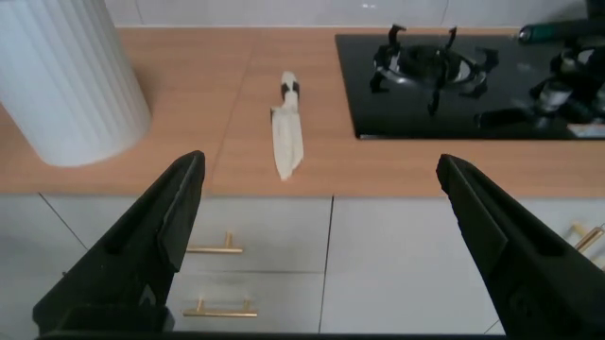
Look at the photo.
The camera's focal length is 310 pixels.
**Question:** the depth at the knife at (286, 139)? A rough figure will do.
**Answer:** About 436 mm

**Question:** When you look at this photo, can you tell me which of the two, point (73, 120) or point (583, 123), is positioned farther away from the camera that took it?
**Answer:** Point (583, 123)

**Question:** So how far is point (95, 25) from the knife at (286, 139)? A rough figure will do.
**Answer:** About 271 mm

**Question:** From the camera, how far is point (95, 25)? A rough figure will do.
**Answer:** About 368 mm

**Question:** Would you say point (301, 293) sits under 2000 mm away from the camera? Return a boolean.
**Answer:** True

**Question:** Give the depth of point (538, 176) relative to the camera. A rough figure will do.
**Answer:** About 413 mm

